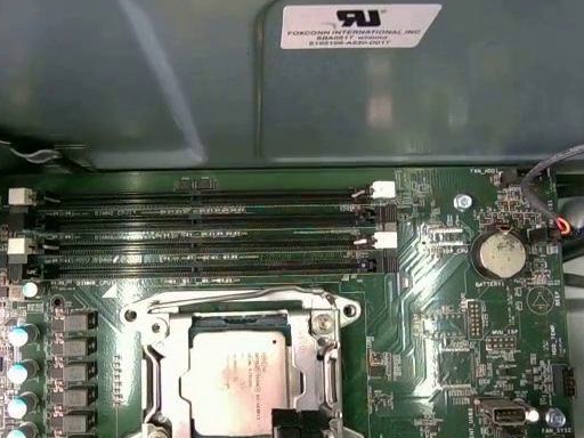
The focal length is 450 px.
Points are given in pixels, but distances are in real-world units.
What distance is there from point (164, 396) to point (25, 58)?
135 mm

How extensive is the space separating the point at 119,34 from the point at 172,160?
0.333 feet

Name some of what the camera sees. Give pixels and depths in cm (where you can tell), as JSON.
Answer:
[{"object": "green motherboard", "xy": [448, 345], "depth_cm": 19.8}, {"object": "grey case wall", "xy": [128, 59], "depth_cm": 10.7}, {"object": "cpu cover", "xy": [241, 381], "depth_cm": 18.1}, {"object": "thin wire lever", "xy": [229, 297]}]

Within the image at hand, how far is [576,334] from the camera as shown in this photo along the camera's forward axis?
8.55 inches

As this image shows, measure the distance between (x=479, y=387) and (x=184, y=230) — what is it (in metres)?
0.145

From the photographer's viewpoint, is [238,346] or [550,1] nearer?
[550,1]

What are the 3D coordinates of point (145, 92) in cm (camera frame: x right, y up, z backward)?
(-4.2, 3.6, -12.7)

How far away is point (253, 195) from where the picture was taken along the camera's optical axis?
0.197 m

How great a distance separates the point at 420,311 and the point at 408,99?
0.102m

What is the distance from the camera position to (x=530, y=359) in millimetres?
200

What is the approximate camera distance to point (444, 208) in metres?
0.205

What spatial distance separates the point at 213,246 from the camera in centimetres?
19.3

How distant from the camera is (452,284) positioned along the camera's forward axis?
201 mm

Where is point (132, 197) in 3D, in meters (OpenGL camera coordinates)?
(-0.069, 0.009, -0.193)

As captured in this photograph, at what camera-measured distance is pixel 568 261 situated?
0.223 metres

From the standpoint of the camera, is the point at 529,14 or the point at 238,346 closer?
the point at 529,14

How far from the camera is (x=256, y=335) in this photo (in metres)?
0.184
